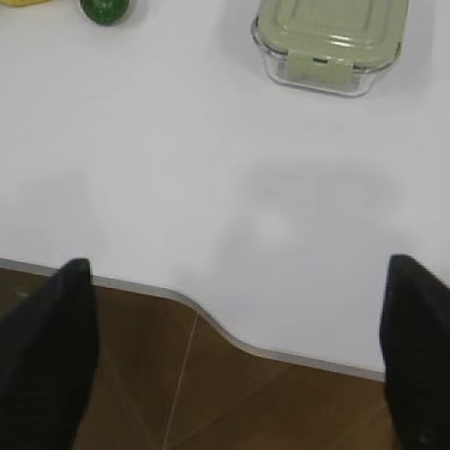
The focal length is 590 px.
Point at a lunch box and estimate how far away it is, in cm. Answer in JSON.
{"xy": [335, 9], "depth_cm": 42.2}
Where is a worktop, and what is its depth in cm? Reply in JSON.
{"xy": [216, 148], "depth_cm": 42.3}
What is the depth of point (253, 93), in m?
0.46
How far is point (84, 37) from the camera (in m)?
0.49
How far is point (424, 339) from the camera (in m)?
0.10
